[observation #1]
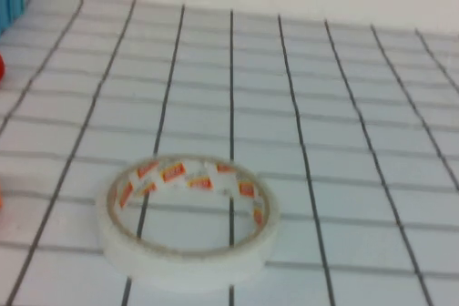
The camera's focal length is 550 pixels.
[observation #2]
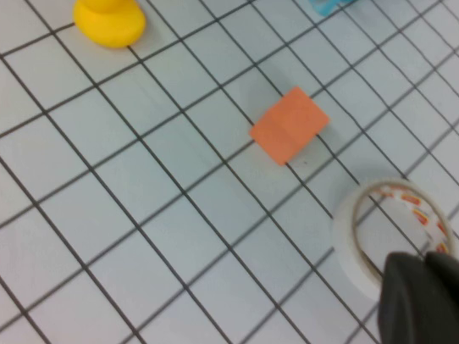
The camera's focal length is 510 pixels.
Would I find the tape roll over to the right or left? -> right
